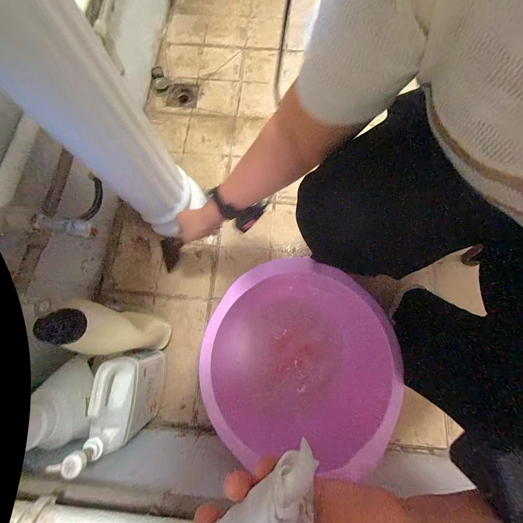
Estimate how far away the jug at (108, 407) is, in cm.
43.4
